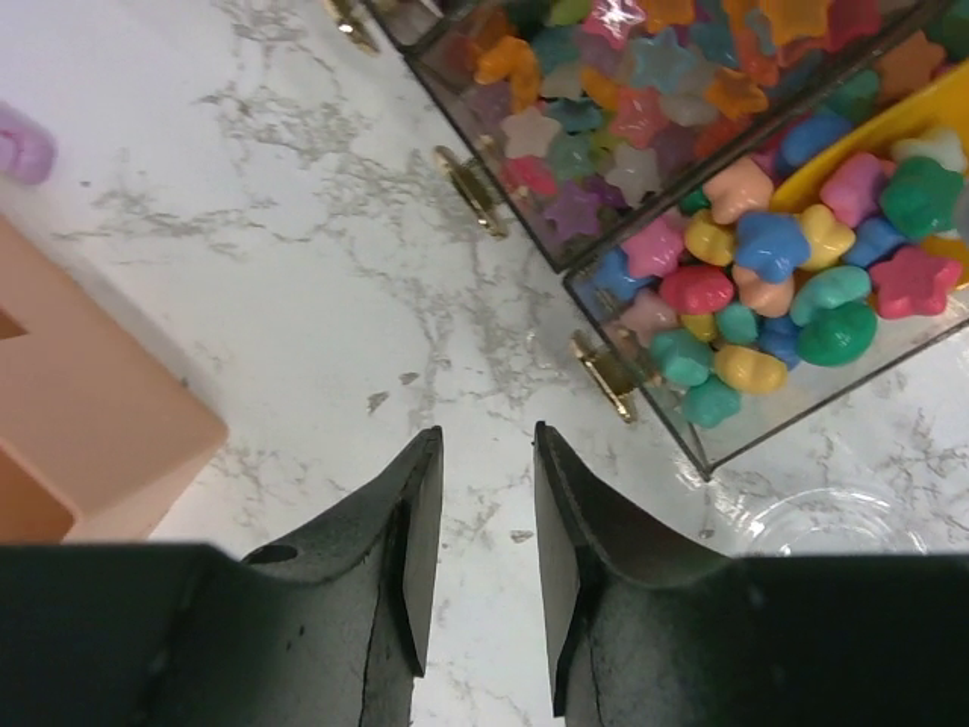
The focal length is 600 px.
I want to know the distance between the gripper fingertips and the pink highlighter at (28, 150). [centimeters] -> approximately 26.2cm
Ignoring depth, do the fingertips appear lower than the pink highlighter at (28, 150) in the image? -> yes
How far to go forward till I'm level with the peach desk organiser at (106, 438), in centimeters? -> approximately 4.9cm
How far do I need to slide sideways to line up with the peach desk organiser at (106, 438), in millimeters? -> 155mm left
